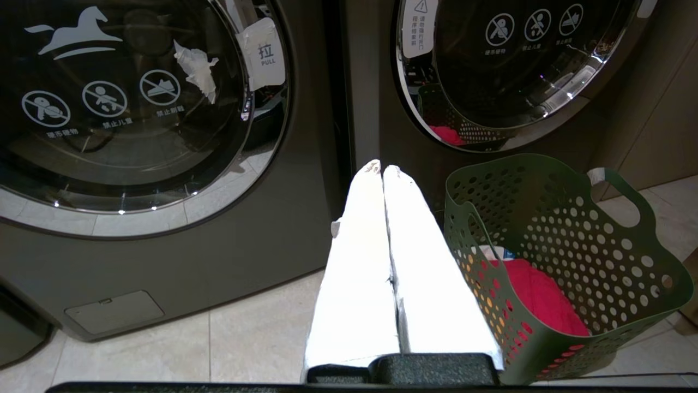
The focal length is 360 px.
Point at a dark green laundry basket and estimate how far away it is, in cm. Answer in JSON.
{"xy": [624, 281], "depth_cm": 62.2}
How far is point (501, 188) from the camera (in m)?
0.795
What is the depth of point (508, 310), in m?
0.551
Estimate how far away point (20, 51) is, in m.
0.441
